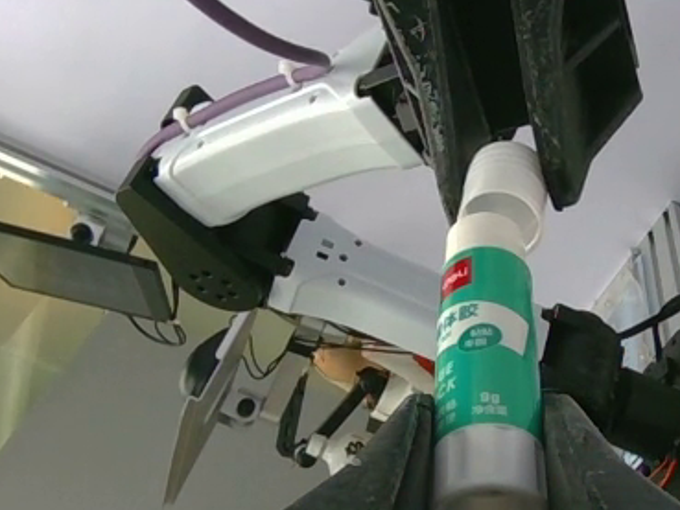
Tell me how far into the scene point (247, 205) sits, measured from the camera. Relative to the camera, point (247, 205) sits at a depth of 49.5 cm.
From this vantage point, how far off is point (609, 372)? From where the picture was taken, point (609, 372) is about 55.9 cm away.
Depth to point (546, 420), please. Along the camera's viewing axis, point (546, 420) is 12.3 cm out.
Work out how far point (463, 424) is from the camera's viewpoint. The camera sees point (463, 424) at a depth of 12.6 cm.
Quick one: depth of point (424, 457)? The camera depth at point (424, 457) is 11.7 cm.
